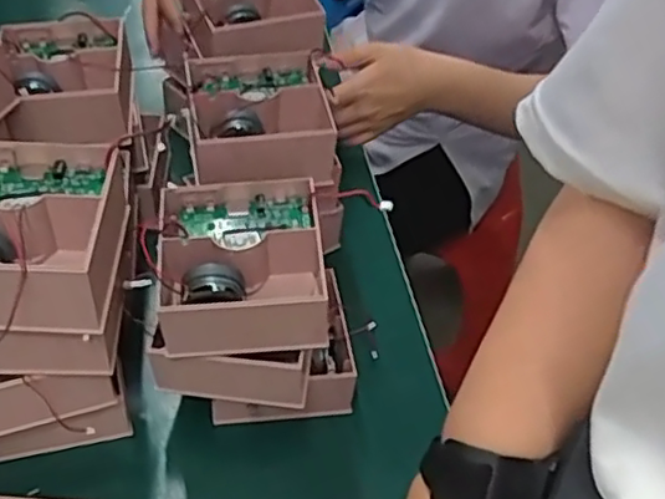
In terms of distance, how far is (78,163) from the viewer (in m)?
0.432

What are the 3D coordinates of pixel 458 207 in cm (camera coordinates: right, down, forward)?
(16.0, -5.3, 100.6)

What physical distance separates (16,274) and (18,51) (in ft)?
0.965

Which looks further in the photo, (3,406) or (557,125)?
(3,406)

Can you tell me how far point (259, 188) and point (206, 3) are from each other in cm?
22.1

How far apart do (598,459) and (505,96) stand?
18.72 inches

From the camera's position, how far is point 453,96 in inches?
28.08

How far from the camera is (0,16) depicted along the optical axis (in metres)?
0.905

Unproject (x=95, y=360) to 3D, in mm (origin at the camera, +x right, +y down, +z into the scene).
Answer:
(-141, 66, 435)

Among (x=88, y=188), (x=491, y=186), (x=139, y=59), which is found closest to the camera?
(x=88, y=188)

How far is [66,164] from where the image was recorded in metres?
0.432

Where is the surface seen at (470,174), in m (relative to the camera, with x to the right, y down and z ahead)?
(0.170, -0.091, 0.971)

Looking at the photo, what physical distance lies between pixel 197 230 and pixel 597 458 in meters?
0.285

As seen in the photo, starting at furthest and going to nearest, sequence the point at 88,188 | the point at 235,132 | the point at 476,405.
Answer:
the point at 235,132 → the point at 88,188 → the point at 476,405

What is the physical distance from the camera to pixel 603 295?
365mm

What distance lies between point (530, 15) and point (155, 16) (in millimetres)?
360

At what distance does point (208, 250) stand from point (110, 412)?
0.447ft

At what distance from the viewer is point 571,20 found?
75.4 centimetres

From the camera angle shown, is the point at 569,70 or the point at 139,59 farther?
the point at 139,59

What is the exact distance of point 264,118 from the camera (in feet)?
1.813

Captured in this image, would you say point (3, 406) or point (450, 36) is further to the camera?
point (450, 36)

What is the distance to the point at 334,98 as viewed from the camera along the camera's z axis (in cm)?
67.5

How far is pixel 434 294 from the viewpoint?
1.516m
